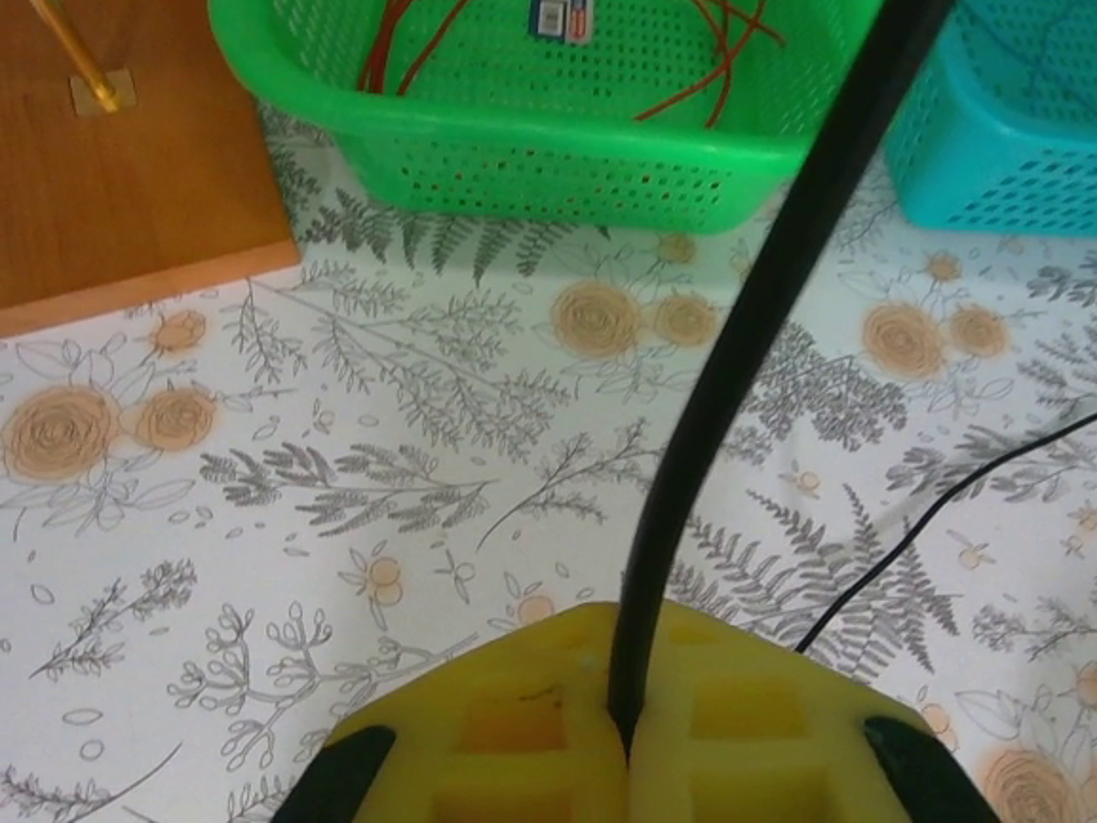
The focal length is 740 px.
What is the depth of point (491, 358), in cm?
32.0
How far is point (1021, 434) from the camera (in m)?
0.339
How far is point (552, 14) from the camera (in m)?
0.413
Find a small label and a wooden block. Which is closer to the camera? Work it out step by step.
Small label: at (563, 0), depth ≈ 41.9 cm
Wooden block: at (149, 200), depth ≈ 31.1 cm
Comparison: 31.1 < 41.9
Closer to the camera: wooden block
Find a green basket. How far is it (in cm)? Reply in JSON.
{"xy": [514, 124], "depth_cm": 25.2}
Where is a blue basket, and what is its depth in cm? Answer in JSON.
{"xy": [1078, 73], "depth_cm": 46.1}
